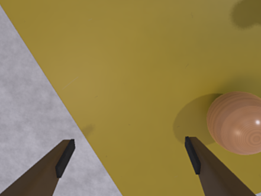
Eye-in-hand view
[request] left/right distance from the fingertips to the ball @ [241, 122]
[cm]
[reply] 10.1 cm right.
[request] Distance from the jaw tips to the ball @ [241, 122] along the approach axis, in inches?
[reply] It's 2.3 in.
